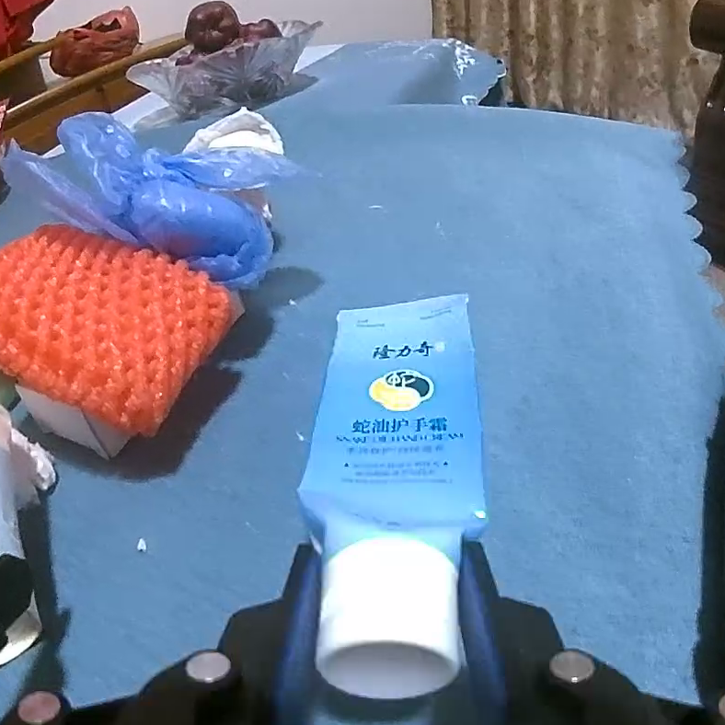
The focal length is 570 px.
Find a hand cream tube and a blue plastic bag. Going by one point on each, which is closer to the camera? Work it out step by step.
Hand cream tube: pixel (395, 467), depth: about 14.1 cm
Blue plastic bag: pixel (134, 193), depth: about 19.1 cm
Compare the depths: 14.1 < 19.1
Answer: hand cream tube
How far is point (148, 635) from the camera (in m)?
0.159
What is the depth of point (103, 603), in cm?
16.8
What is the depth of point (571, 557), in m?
0.164
